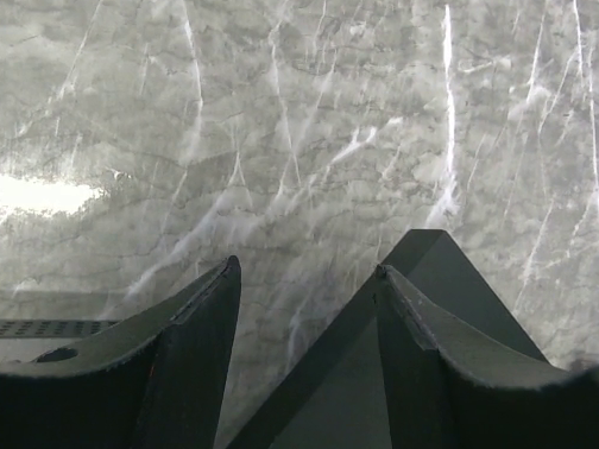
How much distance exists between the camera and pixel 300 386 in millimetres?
180

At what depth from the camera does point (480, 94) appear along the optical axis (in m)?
0.23

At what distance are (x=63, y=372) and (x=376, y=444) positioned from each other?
0.15 metres

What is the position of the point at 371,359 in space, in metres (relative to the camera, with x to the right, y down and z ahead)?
(0.028, 0.052, 0.179)

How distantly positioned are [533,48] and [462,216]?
4.19 inches

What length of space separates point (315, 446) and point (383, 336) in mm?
63

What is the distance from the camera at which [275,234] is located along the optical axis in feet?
0.63

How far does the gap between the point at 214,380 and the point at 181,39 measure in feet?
0.41

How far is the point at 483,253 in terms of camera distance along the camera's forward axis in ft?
0.76

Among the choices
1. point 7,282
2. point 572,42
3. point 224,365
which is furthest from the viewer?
point 572,42

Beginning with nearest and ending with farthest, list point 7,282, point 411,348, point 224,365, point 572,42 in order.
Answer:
point 411,348, point 224,365, point 7,282, point 572,42

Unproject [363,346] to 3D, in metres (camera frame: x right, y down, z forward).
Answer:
(0.024, 0.047, 0.178)

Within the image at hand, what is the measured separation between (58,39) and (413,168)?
0.15m

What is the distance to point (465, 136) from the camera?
0.23 metres

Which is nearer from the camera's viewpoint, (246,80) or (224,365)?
(224,365)

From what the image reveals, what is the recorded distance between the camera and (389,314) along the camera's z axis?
12.2 cm

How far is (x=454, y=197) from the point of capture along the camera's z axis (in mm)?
226

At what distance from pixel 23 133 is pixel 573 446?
174 millimetres

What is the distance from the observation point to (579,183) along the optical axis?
26.0 cm

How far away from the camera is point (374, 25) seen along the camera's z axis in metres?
0.21

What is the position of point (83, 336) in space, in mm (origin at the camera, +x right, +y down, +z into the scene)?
(-68, 36, 152)

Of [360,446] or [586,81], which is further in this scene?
[586,81]

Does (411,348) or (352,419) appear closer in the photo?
(411,348)
